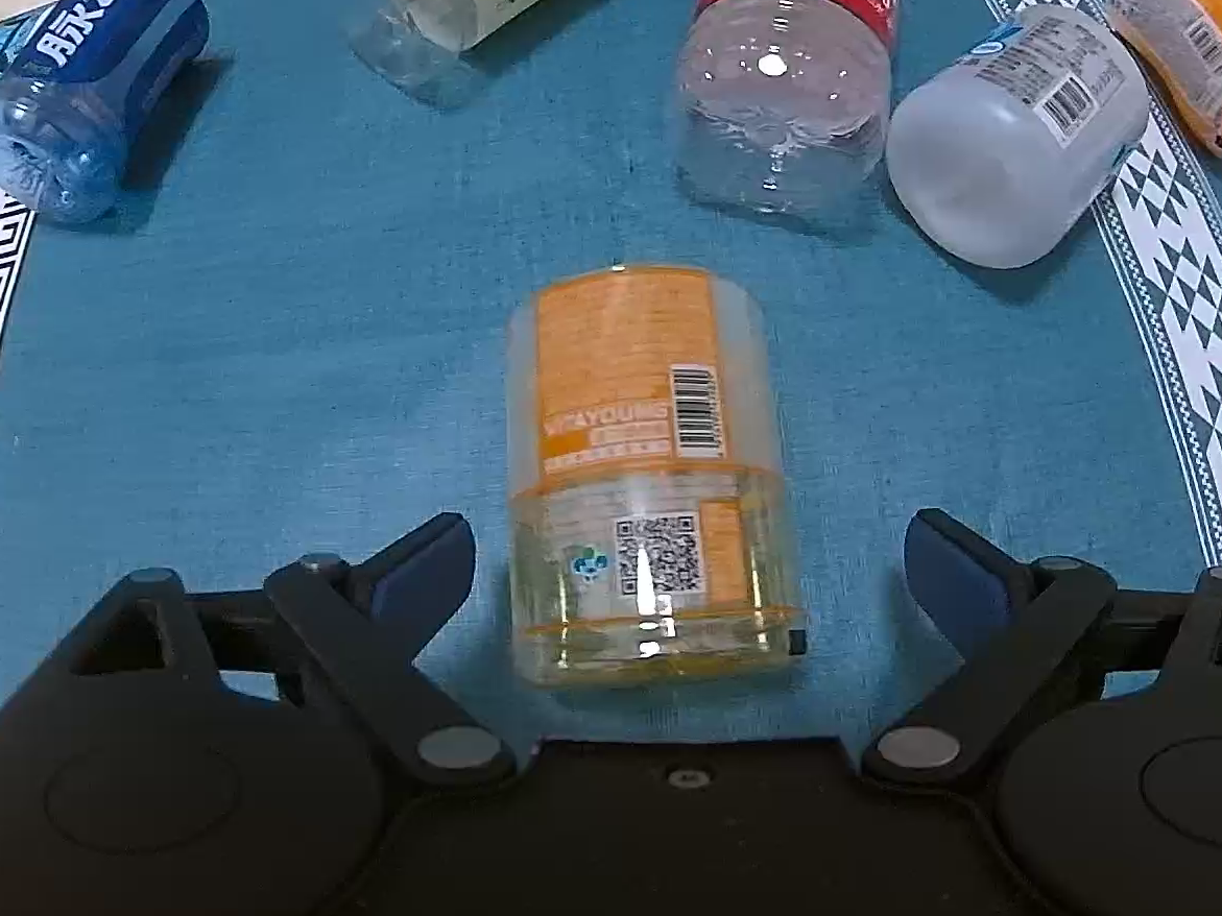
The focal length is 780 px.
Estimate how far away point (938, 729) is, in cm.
6.3
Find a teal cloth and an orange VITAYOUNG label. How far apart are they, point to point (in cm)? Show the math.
Teal cloth: pixel (256, 369), depth ≈ 20.0 cm
Orange VITAYOUNG label: pixel (627, 341), depth ≈ 14.7 cm
Difference in the image plane ≈ 11.4 cm
Depth difference = 20.0 - 14.7 = 5.3 cm
Distance = √(difference in the image plane² + depth difference²) = √(11.4² + 5.3²) = 12.6 cm
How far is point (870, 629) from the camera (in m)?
0.18
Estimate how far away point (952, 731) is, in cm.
6.2
